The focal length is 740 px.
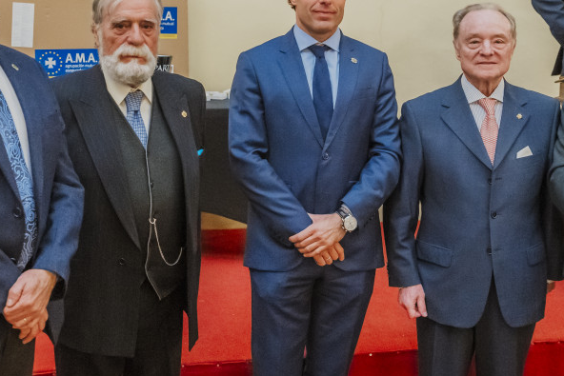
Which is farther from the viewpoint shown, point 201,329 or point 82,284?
point 201,329

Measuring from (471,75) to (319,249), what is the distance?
718 mm

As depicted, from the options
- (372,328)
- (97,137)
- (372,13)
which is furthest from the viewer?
(372,13)

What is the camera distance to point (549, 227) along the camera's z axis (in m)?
2.31

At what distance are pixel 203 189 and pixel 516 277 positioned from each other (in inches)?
78.4

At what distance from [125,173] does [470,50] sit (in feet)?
3.55

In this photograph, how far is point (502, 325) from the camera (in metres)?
2.23

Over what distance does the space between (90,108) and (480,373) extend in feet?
4.61

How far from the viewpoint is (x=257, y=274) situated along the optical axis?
7.40 ft

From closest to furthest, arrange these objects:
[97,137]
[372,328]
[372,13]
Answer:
[97,137] < [372,328] < [372,13]

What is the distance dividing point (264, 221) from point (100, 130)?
0.54 meters

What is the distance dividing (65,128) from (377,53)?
0.98 metres

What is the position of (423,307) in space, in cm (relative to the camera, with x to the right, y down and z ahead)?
(43, 36, 225)

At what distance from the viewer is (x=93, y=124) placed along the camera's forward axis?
6.85 feet

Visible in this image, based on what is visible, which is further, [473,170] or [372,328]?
[372,328]

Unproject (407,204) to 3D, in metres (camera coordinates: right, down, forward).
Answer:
(0.38, 0.05, 2.28)

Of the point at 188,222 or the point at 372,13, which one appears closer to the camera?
the point at 188,222

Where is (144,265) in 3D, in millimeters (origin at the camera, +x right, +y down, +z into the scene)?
(-388, 217, 2114)

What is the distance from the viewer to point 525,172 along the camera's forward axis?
7.30ft

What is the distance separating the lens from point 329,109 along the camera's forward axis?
2.25 metres

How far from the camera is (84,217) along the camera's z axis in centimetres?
211

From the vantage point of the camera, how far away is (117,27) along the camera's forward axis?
82.9 inches

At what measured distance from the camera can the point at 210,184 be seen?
3.81 meters
